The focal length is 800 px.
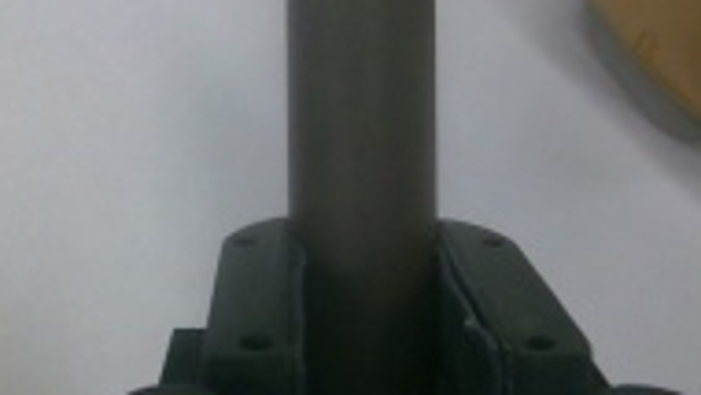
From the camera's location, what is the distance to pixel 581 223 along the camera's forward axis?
20.2cm

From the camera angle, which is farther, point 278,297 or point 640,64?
point 640,64

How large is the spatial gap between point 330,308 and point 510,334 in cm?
2.2

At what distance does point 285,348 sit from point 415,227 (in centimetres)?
2.4

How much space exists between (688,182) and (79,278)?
0.155m

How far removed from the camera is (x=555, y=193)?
20.5cm

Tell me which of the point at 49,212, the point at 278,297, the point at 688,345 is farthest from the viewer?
the point at 49,212

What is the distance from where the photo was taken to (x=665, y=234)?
7.86 inches

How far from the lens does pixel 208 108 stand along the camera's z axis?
22.0 centimetres

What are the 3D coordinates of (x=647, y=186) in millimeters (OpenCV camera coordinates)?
(73, -2, 205)

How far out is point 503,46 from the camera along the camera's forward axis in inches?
8.82

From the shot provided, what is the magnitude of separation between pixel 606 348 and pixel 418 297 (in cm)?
11.5

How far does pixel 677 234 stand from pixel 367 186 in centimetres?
13.7

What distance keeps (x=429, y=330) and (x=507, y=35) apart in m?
0.152

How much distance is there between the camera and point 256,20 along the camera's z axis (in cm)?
23.1

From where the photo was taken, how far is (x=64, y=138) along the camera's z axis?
0.219 m

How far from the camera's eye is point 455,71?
0.726 feet

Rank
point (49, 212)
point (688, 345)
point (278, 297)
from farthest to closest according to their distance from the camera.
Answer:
point (49, 212) → point (688, 345) → point (278, 297)

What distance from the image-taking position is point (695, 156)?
0.681 feet

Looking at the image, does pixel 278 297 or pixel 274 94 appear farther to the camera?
pixel 274 94

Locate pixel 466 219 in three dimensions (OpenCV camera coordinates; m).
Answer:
(0.029, 0.006, 0.204)

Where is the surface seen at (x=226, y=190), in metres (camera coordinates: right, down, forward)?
(-0.033, -0.002, 0.210)

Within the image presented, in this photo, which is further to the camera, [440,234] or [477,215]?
[477,215]
